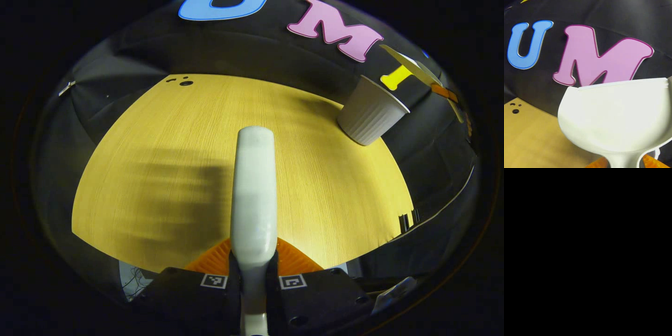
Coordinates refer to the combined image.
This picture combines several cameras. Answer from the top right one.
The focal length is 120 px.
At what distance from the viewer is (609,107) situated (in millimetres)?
166

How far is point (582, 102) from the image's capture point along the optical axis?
19.0 centimetres

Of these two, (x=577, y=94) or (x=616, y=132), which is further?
(x=577, y=94)

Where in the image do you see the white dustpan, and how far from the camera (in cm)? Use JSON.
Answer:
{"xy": [622, 116], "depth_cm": 15.1}

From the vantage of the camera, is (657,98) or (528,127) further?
(528,127)

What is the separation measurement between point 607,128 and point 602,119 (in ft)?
0.052

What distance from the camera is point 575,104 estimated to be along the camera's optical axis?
187 mm

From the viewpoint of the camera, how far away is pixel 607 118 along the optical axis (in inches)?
6.22

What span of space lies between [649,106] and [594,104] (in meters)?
0.085

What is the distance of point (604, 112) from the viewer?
166mm

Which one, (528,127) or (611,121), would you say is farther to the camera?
(528,127)

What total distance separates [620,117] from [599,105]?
4.0 centimetres

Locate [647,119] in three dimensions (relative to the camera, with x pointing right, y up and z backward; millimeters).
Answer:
(79, -54, -134)

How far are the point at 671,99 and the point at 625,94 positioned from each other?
0.238 feet

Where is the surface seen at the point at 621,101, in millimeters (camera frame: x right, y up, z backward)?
(51, -30, -164)

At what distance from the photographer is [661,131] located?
0.375 ft

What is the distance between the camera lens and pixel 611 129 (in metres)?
0.144

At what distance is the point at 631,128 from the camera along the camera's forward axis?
13.4 centimetres
